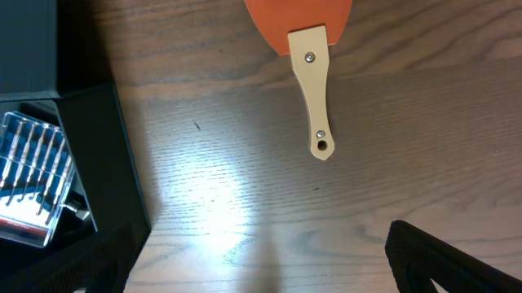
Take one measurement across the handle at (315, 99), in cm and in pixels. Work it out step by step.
Actual size ≈ 12.6 cm
Edge pixels: (306, 29), (323, 159)
Size in pixels = √((323 - 306)² + (159 - 29)²) = 131 px
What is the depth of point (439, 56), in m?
0.26
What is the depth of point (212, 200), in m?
0.31
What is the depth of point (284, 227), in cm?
32.2
